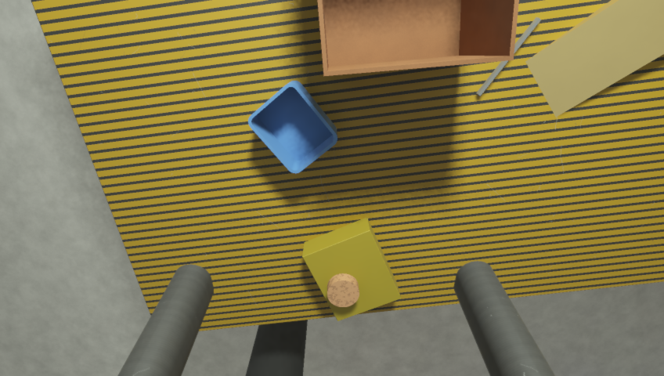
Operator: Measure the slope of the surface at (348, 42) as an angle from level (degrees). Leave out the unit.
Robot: 0
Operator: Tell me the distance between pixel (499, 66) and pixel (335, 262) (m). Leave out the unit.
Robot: 0.250
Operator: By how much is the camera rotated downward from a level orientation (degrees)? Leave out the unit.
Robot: 69
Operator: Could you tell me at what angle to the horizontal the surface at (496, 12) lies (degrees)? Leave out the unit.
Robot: 90
